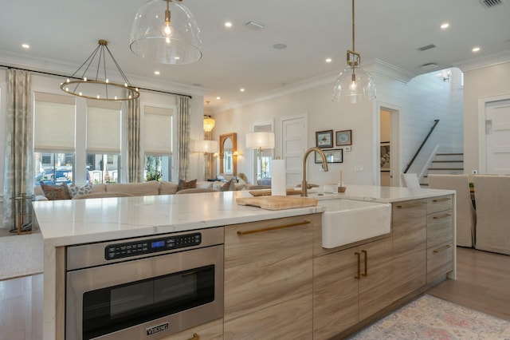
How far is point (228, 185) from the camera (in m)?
5.21
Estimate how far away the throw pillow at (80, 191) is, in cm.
476.6
